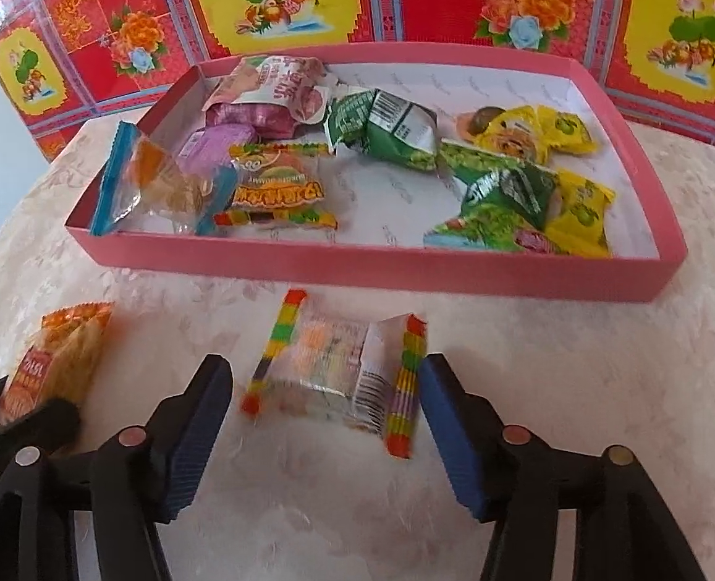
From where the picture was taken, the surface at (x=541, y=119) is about 18 cm away.
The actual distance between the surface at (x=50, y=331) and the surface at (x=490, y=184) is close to 19 cm.
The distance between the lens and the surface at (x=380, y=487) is 11 cm.
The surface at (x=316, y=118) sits 20 cm from the camera.
